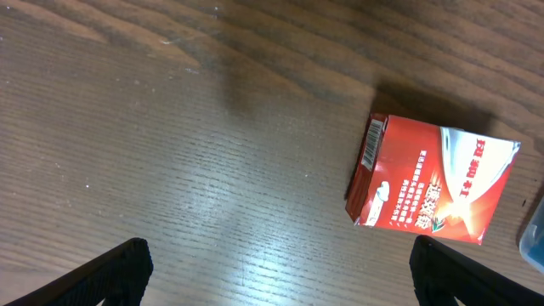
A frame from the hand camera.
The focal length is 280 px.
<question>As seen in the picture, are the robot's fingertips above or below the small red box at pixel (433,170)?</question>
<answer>below</answer>
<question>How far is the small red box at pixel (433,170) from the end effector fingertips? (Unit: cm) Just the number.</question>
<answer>12.0</answer>
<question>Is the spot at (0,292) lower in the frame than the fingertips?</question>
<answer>yes</answer>
